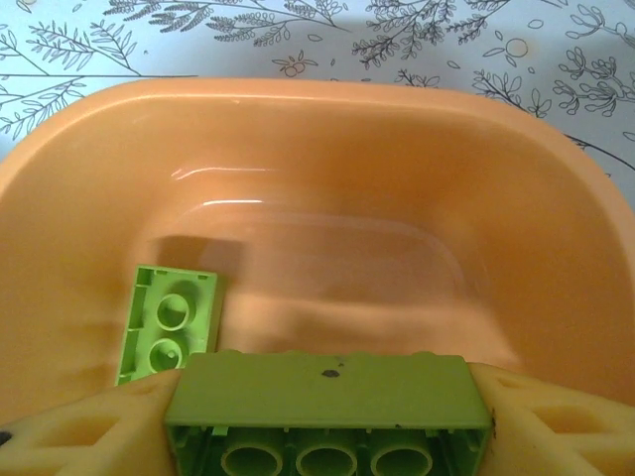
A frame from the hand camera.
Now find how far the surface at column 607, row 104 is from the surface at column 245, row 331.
Around 6.8 in.
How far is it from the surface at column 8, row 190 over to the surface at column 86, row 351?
Somewhere around 2.4 in.
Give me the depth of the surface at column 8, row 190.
About 3.8 in.
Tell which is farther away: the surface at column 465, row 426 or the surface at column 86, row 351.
I'd go with the surface at column 86, row 351.
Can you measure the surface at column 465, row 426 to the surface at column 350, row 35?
Straight line: 6.2 in.
